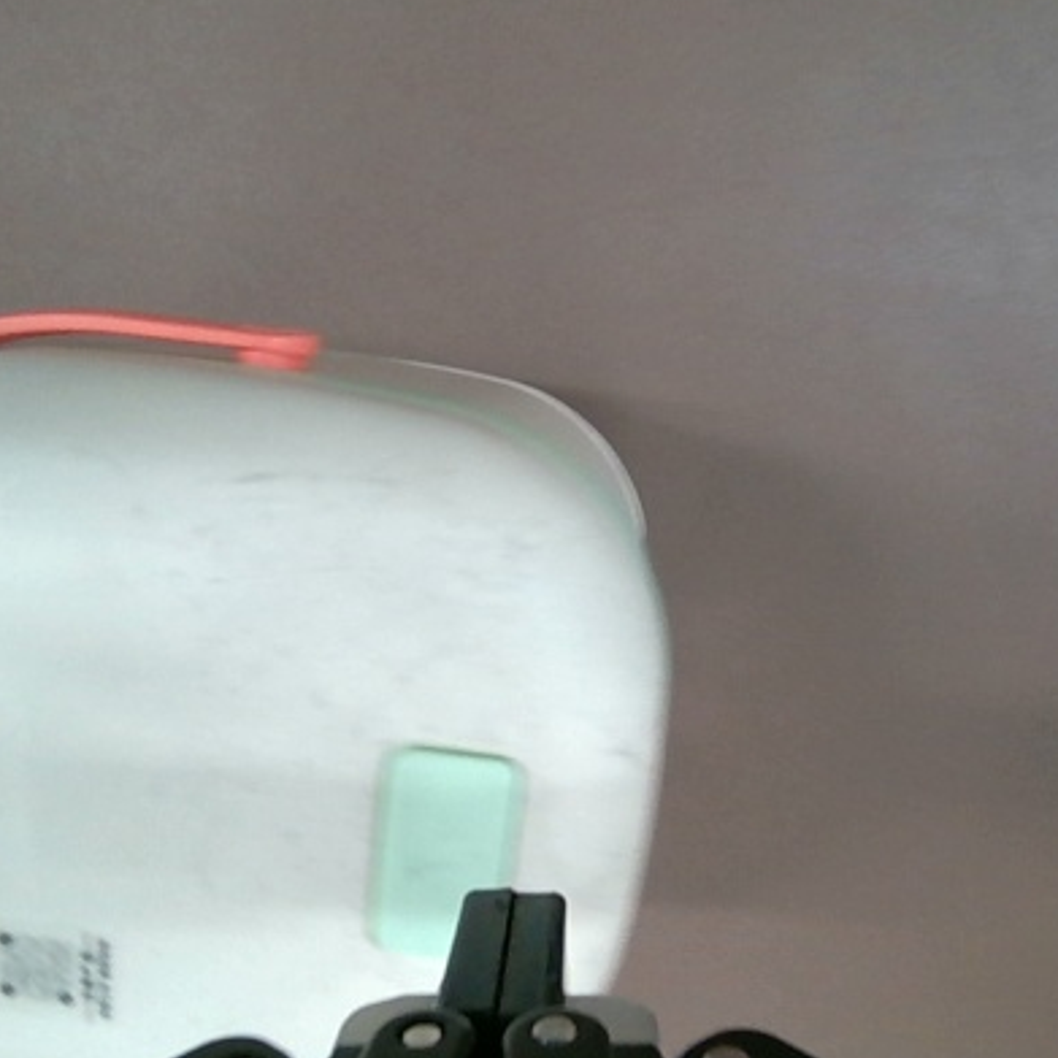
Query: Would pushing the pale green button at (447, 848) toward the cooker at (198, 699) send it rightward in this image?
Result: No
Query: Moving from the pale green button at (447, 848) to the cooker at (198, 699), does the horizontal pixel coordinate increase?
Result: No
